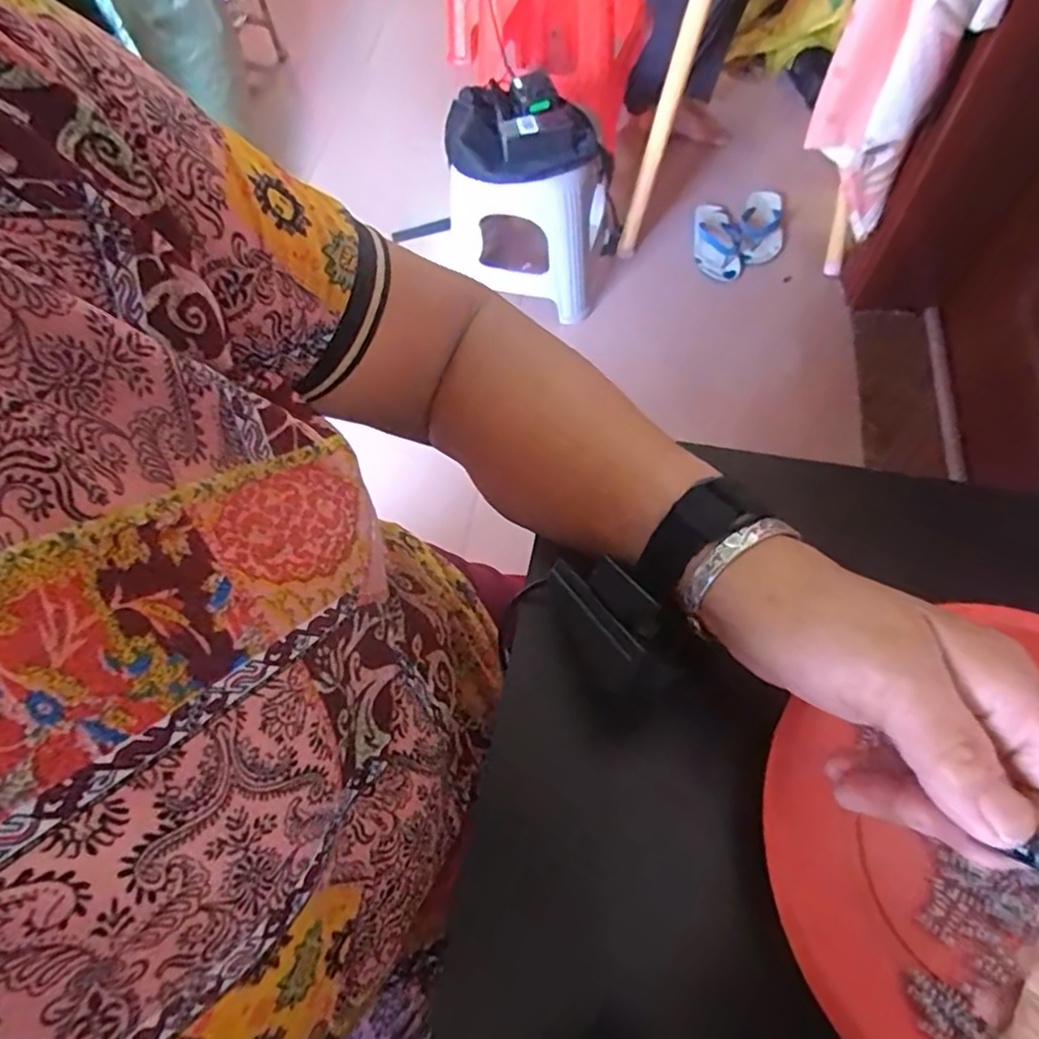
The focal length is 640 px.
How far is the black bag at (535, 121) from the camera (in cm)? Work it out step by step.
Edge pixels: (445, 148), (604, 148)
Physical span ≈ 29.5 cm
Span in the image = 604 - 445 = 159 px
Depth = focal length · physical span / span in the image = 640 · 29.5 / 159 = 118.7 cm
